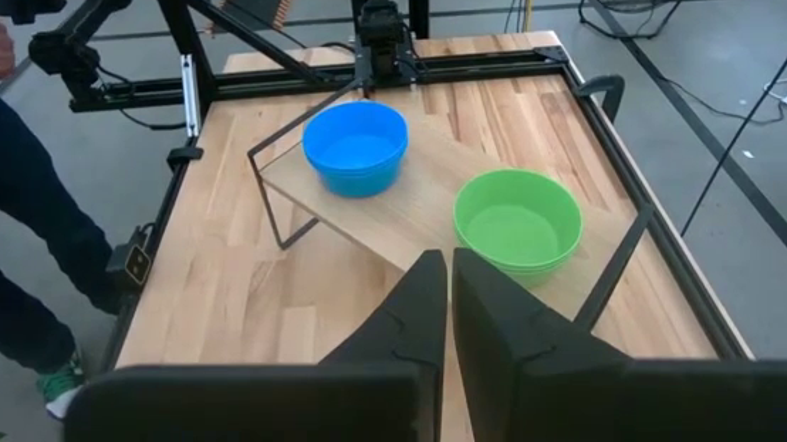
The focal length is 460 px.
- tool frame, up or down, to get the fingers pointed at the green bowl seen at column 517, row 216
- In the gripper's own frame, the vertical direction toward the green bowl seen at column 517, row 216 is down.
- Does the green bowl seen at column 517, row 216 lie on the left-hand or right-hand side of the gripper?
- Measured against the claw, the green bowl seen at column 517, row 216 lies right.
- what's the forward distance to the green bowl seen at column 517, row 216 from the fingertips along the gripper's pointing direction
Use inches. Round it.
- The axial distance from the jaws to the green bowl seen at column 517, row 216 is 13 in.
